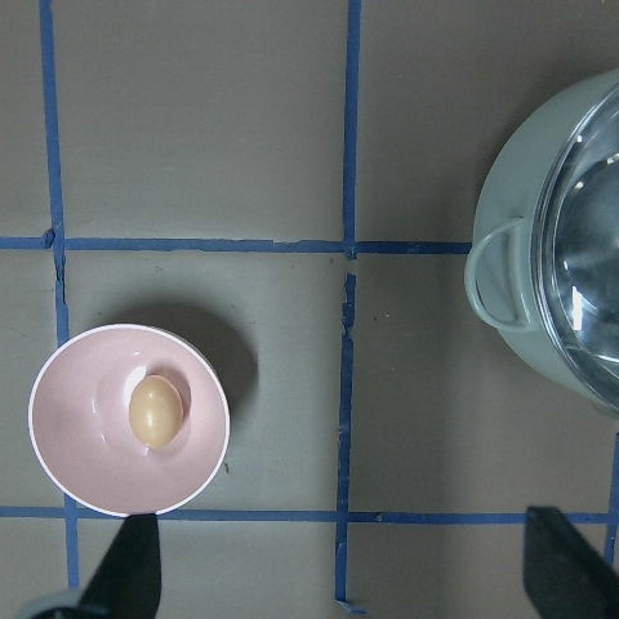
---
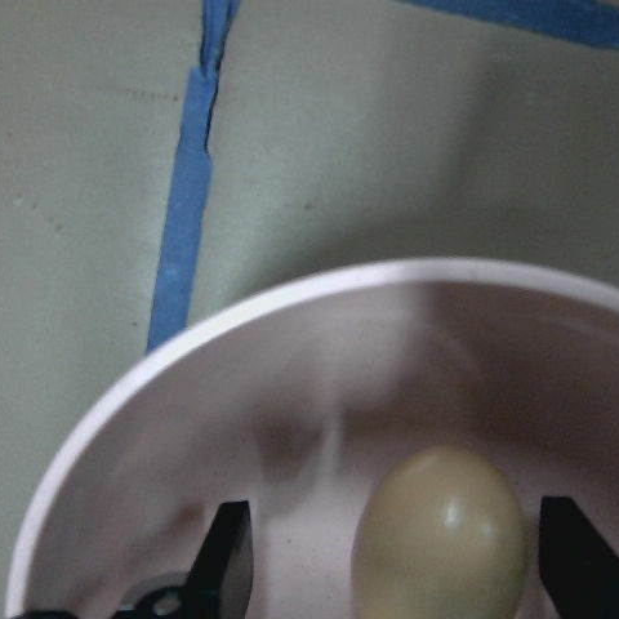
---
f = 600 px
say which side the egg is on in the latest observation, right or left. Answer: right
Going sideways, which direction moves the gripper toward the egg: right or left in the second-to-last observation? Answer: left
